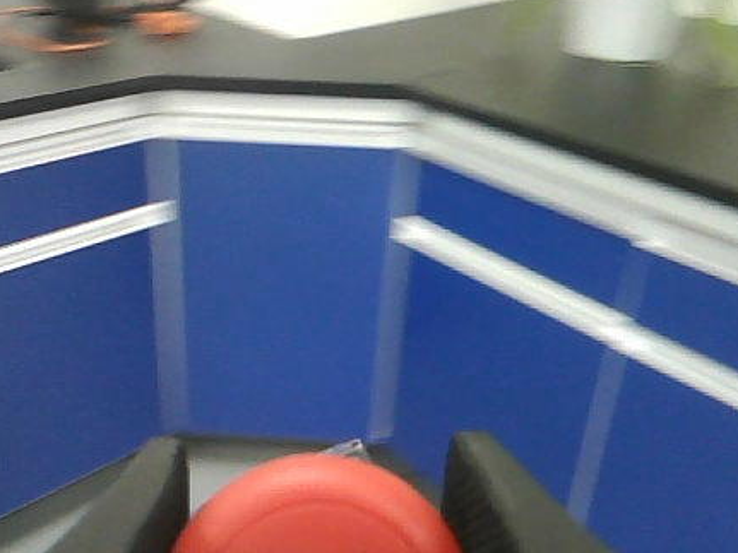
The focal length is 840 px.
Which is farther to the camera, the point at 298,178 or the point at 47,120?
the point at 298,178

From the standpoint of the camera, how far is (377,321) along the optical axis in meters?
1.44

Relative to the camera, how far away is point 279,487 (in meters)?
0.10

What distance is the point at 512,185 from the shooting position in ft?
3.83

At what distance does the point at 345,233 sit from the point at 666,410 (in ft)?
1.80

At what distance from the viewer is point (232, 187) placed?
1.34m

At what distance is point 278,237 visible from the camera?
4.515 ft

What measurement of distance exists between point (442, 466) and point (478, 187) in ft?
1.72

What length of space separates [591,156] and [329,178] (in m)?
0.43

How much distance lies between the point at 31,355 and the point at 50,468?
0.23 m

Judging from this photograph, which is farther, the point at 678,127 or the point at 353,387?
the point at 353,387

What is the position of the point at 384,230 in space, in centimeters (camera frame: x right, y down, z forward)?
(2.4, -7.4, 135.5)

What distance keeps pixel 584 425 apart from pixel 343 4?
804mm

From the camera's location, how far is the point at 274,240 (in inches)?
54.34

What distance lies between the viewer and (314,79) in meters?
1.26

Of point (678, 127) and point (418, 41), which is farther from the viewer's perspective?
point (418, 41)

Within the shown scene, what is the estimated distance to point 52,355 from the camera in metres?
1.31

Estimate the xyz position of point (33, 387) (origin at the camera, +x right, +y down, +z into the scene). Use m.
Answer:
(-0.530, 0.176, 1.311)

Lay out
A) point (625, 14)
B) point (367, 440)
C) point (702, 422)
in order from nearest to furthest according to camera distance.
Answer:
1. point (702, 422)
2. point (625, 14)
3. point (367, 440)

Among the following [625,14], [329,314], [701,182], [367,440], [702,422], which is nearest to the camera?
[701,182]

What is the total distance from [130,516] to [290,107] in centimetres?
121.7

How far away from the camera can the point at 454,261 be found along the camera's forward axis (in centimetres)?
130.1

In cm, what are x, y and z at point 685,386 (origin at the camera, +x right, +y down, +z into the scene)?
(38.5, 13.4, 106.0)
